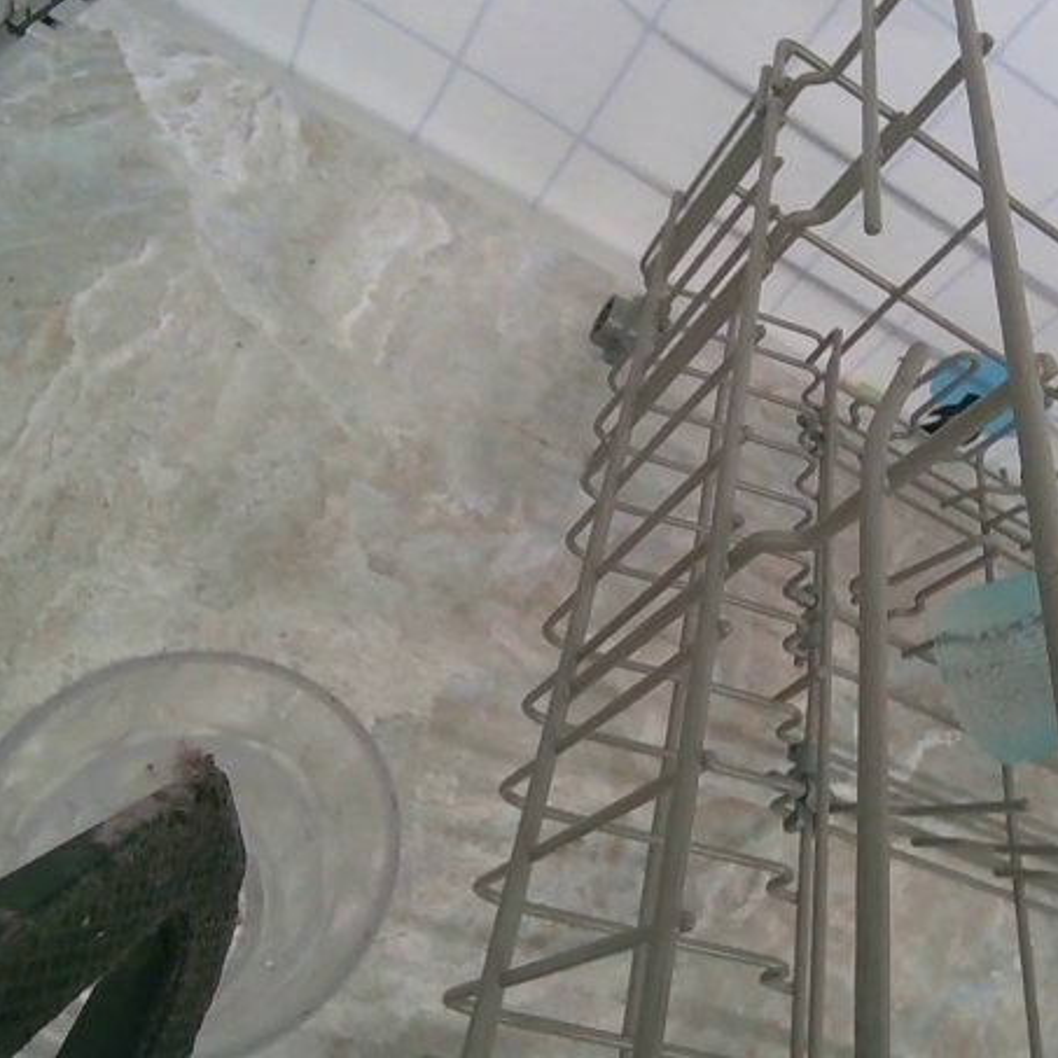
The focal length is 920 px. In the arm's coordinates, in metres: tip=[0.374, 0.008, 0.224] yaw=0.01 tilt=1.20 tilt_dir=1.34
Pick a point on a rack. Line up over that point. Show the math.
Rack: pixel (734, 706)
Going straight down, the gripper lands at: (348, 1003)
Gap right in the image ~ 0.158 m
Gap up in the image ~ 0.137 m
Image right, in the arm's axes = (cos(yaw), sin(yaw)) = (cos(0.01), sin(0.01)) = (1.000, 0.010)
Image up, in the arm's axes = (-sin(yaw), cos(yaw)) = (-0.010, 1.000)
Move = gap right * image right + gap up * image up = 0.158 * (1.000, 0.010) + 0.137 * (-0.010, 1.000) = (0.157, 0.139) m
Target = tip + move = (0.374, 0.008) + (0.157, 0.139) = (0.531, 0.147) m
Distance to move = sqrt(0.157**2 + 0.139**2) = 0.210 m
Lined up already (within 0.02 m)? 0.210 >= 0.02, so no
